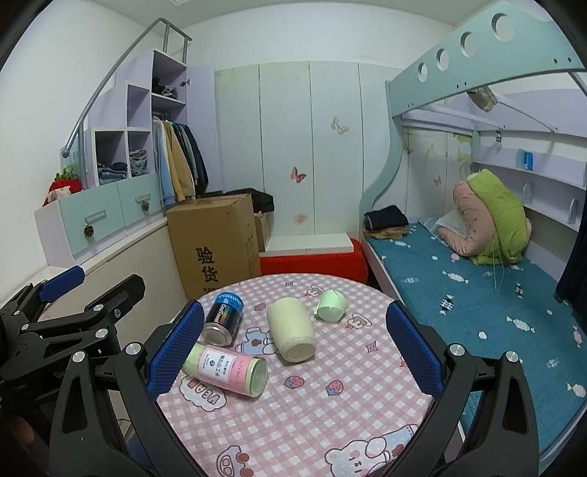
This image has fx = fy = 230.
### Of the two, the spot at (199,105) and the spot at (437,301), which one is farther back? Reply in plain English.
Farther: the spot at (199,105)

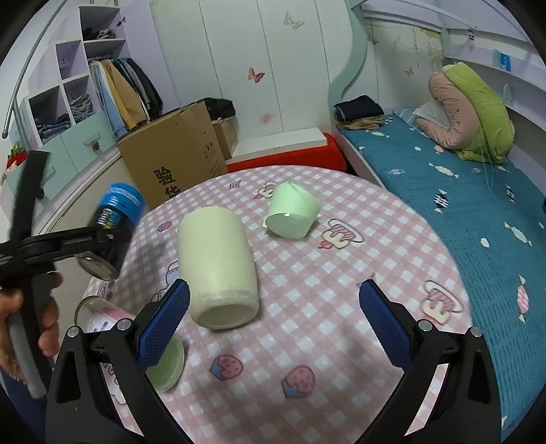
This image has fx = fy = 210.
### Of the two, the spot at (214,100) and the spot at (289,282), which one is farther back? Reply in plain English.
Farther: the spot at (214,100)

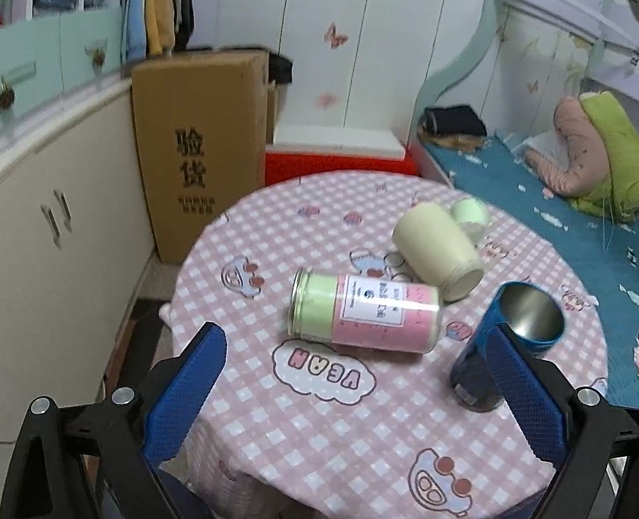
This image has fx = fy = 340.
### Of the two, the spot at (601,318) and the spot at (556,97), which one is farther back? Reply in plain English.
Farther: the spot at (556,97)

